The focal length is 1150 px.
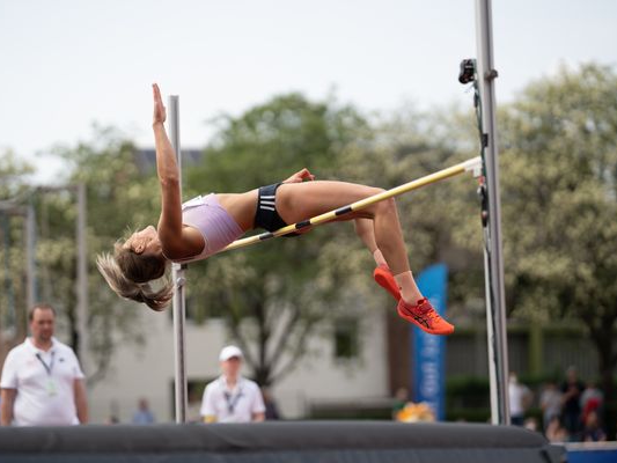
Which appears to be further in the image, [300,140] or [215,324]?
[215,324]

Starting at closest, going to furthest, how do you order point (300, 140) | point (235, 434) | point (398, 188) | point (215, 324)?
point (235, 434) < point (398, 188) < point (300, 140) < point (215, 324)

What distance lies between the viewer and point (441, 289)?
63.0ft

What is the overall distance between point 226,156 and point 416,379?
14217 millimetres

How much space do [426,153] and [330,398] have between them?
37.7ft

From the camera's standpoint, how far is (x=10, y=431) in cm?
420

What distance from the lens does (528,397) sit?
23.4 m

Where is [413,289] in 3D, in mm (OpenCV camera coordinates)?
(567, 315, 6190)

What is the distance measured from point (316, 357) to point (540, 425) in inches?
284

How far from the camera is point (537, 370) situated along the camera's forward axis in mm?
38646

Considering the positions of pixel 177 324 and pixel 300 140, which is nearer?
pixel 177 324

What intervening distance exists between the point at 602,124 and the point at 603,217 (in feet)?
7.33

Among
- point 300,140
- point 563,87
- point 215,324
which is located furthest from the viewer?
point 215,324

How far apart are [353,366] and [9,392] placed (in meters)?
30.3

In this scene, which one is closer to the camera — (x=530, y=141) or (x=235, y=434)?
(x=235, y=434)

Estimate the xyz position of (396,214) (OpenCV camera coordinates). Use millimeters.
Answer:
(459, -88, 6005)

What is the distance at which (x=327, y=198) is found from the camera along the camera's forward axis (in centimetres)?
609

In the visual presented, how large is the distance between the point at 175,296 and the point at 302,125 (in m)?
25.3

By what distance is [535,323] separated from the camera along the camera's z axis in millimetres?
30565

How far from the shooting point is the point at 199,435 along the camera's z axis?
4410 mm

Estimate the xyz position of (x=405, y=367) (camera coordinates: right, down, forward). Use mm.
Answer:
(3272, 4577, 38693)

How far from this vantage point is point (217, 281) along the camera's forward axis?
31850 millimetres

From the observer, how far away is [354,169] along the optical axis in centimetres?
3056
